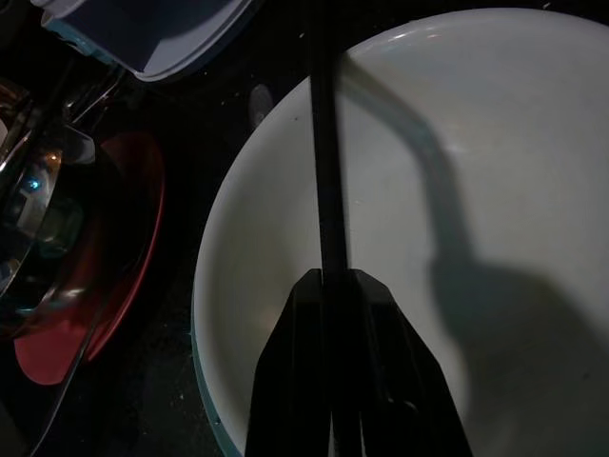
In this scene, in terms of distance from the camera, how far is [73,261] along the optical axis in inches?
9.24

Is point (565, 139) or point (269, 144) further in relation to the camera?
point (269, 144)

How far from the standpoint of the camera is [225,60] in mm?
320

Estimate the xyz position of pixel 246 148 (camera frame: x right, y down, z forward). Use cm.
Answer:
(-2.3, -3.0, 16.2)

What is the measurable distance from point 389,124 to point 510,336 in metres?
0.090

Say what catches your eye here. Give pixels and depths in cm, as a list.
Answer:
- thin black chopstick (325, 143): 10.5 cm

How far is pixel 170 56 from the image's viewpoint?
346mm

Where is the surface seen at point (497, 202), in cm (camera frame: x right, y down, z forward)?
(7.0, -0.6, 13.6)

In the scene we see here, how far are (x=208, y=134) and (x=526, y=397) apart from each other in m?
0.253

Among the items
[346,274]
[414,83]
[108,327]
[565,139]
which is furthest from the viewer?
[108,327]

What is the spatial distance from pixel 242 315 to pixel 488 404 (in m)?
0.091

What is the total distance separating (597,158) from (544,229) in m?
0.026

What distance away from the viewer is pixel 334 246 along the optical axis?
0.317 feet

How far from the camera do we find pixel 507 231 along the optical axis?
13.2 cm

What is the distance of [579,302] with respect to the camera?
0.113 metres

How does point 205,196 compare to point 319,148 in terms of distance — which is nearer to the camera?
point 319,148

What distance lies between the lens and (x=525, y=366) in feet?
0.383

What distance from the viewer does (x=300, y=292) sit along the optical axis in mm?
89
